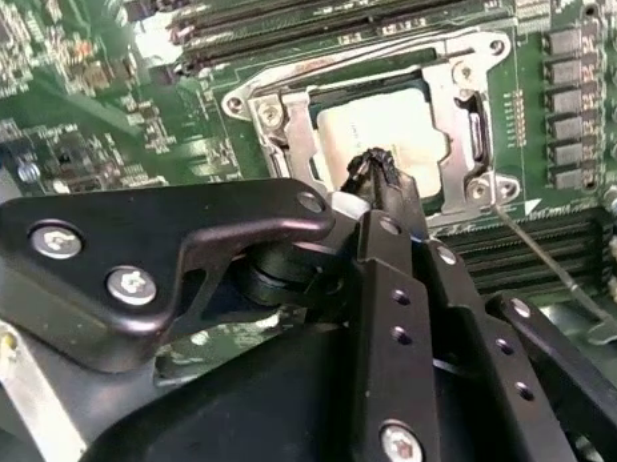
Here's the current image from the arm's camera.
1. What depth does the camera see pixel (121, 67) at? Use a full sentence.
The range from the camera to pixel (121, 67) is 19.0 cm.
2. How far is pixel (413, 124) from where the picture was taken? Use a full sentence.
The estimated depth of pixel (413, 124) from the camera is 18.6 cm.
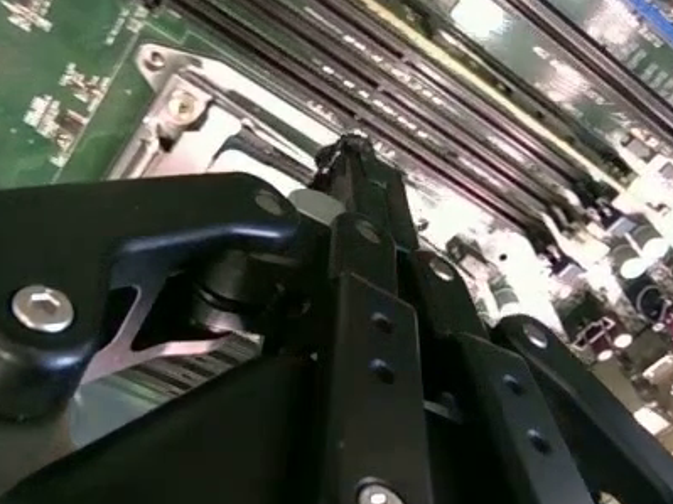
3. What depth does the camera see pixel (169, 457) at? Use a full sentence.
The range from the camera to pixel (169, 457) is 6.9 cm.
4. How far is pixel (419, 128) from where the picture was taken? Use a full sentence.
The estimated depth of pixel (419, 128) from the camera is 19.4 cm.
